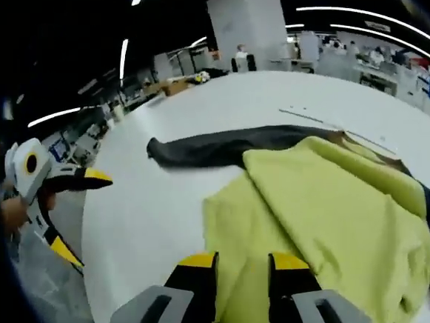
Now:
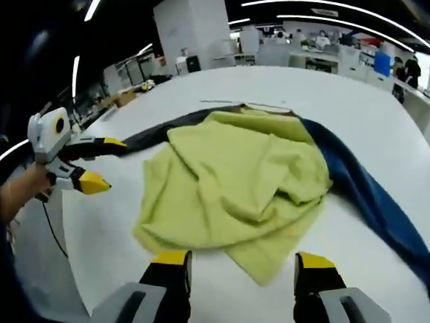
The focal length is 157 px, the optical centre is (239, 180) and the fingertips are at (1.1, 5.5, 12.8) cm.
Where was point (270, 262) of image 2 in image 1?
out of view
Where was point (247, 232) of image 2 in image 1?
out of view
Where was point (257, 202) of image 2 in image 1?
[385, 317]
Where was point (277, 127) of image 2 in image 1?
[395, 187]
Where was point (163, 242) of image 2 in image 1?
out of view
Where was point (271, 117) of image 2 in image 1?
[389, 170]
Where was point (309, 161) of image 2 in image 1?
[423, 247]
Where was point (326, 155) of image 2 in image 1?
out of view
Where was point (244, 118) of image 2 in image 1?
[356, 162]
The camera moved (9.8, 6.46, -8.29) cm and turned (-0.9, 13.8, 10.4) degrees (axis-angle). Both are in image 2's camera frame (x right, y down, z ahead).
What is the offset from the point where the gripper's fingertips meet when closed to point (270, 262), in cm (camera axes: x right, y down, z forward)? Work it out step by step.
In image 1: out of view, so can't triangulate
Estimated depth: about 13.3 cm
Right of the camera: about 2.9 cm
Down from the camera: about 7.7 cm
Offset = (right, down, depth) - fingertips = (2.9, 7.7, 13.3) - (1.1, 5.5, 12.8) = (1.8, 2.2, 0.5) cm
If I closed now, would that point be between the fingertips? no
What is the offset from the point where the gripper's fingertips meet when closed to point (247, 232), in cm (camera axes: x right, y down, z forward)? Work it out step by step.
In image 1: out of view, so can't triangulate
Estimated depth: about 14.6 cm
Right of the camera: about 0.7 cm
Down from the camera: about 5.1 cm
Offset = (right, down, depth) - fingertips = (0.7, 5.1, 14.6) - (1.1, 5.5, 12.8) = (-0.4, -0.4, 1.8) cm
If I closed now, would that point be between the fingertips? no
